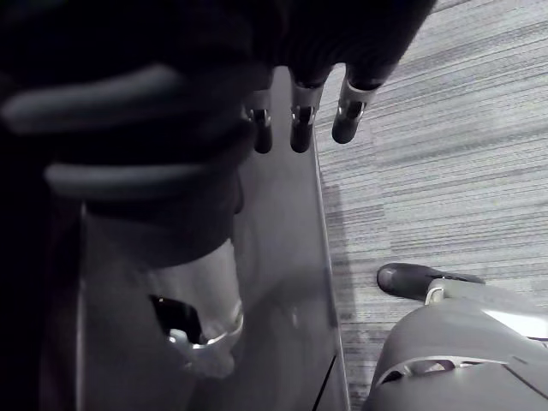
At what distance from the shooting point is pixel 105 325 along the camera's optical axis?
7.6 cm

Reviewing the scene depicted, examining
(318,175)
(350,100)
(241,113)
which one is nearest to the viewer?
(241,113)

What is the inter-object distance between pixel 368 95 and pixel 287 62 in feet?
0.263

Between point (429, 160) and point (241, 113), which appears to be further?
point (429, 160)

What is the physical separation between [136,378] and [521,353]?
0.192 meters

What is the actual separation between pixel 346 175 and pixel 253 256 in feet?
1.534

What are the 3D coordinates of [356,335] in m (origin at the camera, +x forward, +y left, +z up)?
(0.560, -0.196, -0.261)

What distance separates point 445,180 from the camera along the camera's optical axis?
546 mm

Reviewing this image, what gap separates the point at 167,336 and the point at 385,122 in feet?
2.190

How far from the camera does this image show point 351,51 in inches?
2.78

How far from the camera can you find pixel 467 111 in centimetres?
55.3

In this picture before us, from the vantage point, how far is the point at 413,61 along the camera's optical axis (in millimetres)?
613

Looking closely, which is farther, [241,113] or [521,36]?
[521,36]

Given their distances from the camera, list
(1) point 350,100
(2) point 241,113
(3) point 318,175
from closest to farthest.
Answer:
(2) point 241,113 < (1) point 350,100 < (3) point 318,175

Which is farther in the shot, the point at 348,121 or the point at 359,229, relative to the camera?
the point at 359,229

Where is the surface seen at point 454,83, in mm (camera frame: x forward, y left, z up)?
(573, -418, 292)

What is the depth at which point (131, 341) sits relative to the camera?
8.2cm

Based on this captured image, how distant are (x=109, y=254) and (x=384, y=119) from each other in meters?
0.679

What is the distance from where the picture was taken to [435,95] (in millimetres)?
584

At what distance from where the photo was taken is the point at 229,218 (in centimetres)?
8.6

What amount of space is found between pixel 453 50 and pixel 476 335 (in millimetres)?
682

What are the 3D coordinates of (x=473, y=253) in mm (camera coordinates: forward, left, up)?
(507, -406, -75)

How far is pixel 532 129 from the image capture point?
50.3cm
